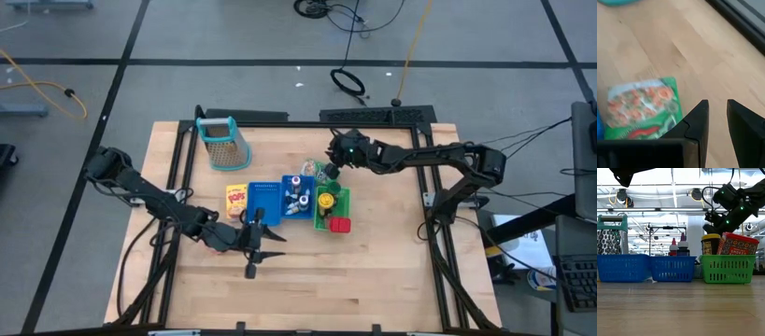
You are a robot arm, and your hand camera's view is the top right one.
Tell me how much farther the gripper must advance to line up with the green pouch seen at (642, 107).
4.4 cm.

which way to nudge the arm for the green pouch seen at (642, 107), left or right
Left.

